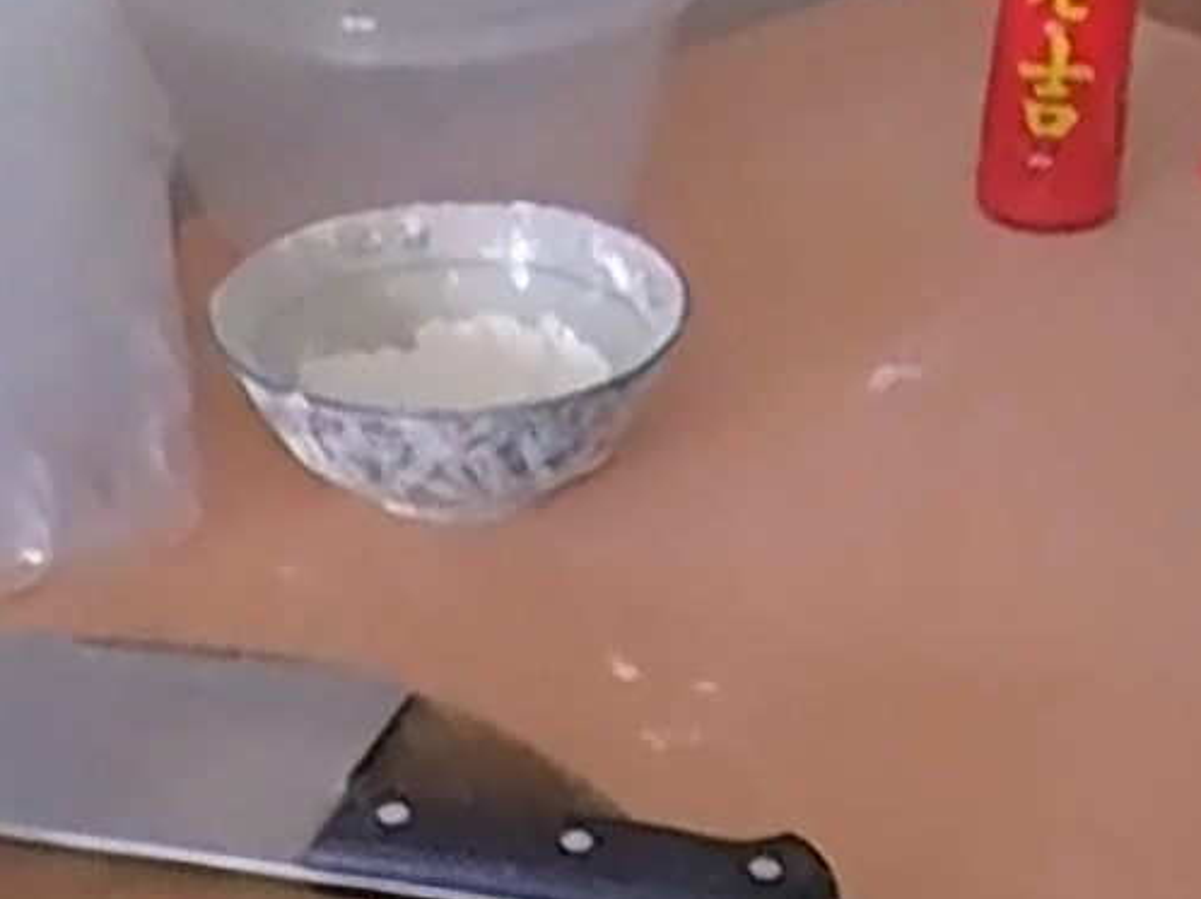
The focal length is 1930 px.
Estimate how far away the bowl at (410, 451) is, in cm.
64.2
